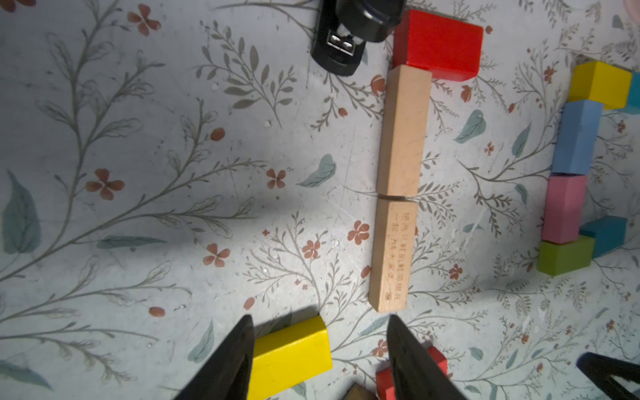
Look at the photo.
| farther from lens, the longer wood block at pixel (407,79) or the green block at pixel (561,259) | the green block |
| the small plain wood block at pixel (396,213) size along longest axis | 7.5 centimetres |
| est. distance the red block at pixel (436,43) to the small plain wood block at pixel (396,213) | 10.1 centimetres |
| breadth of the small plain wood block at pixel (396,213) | 2.8 centimetres |
